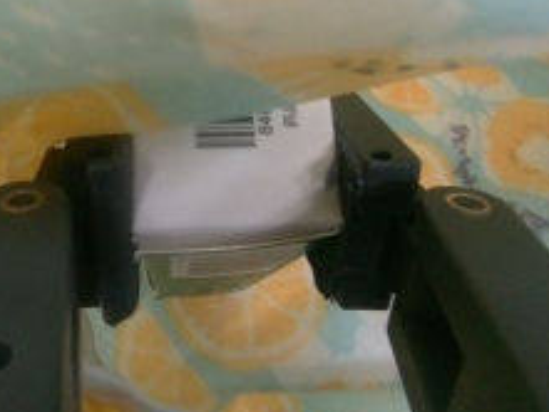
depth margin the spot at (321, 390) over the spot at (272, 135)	7.5 centimeters.
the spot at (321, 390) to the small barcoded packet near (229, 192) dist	9.8 centimeters.
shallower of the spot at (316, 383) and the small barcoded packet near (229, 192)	The small barcoded packet near (229, 192).
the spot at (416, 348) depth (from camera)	8.2 centimeters.
